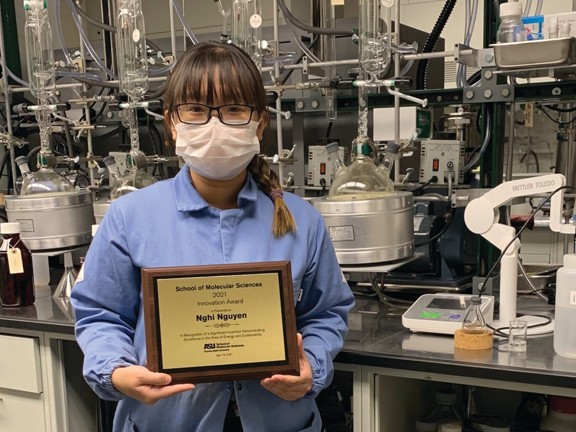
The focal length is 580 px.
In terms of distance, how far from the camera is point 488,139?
186 centimetres

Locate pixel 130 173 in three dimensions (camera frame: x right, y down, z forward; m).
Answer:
(-0.55, -0.15, 2.07)

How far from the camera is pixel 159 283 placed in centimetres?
105

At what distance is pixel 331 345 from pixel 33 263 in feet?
4.99

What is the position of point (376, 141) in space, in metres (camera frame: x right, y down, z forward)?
(0.30, -0.25, 1.97)

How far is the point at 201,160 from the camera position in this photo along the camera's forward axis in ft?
3.77

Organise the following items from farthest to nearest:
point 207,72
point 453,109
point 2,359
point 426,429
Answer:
point 453,109 → point 2,359 → point 426,429 → point 207,72

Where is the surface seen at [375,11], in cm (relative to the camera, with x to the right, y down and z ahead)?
(24, -57, 160)

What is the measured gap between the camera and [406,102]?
2079 mm

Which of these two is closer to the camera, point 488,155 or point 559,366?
point 559,366

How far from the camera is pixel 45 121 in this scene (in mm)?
2186

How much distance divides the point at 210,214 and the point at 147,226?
0.41 ft

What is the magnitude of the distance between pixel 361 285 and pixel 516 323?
0.78m

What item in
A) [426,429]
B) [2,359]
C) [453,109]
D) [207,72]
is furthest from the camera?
[453,109]

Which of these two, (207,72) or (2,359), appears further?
(2,359)

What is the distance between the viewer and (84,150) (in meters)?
2.92

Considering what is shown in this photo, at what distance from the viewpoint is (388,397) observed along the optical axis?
148 centimetres

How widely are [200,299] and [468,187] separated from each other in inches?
50.5

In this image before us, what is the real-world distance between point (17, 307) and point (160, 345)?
116 cm

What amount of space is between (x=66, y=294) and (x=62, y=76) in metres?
0.92

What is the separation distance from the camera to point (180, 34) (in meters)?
3.33

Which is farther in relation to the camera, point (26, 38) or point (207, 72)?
point (26, 38)

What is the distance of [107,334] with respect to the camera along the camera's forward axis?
1.12 metres
